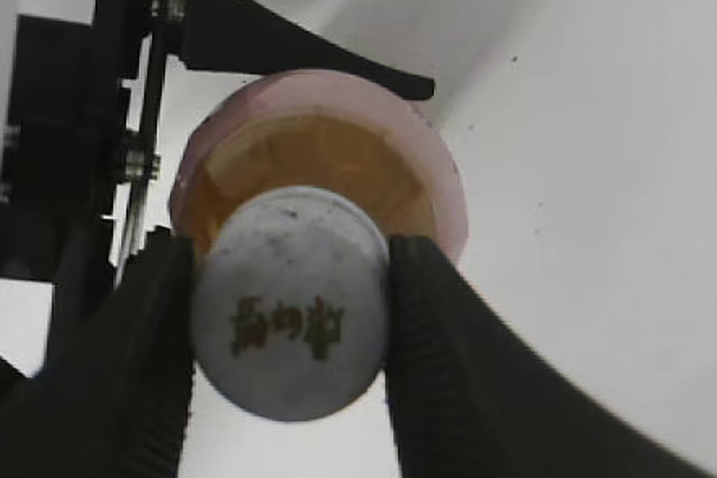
Am I right that the white cap at 288,318 is wider than 1 cm? (Y/N) -> Y.
Depth reading at the white cap at 288,318, in centimeters? -> The camera is 9.4 cm from the white cap at 288,318.
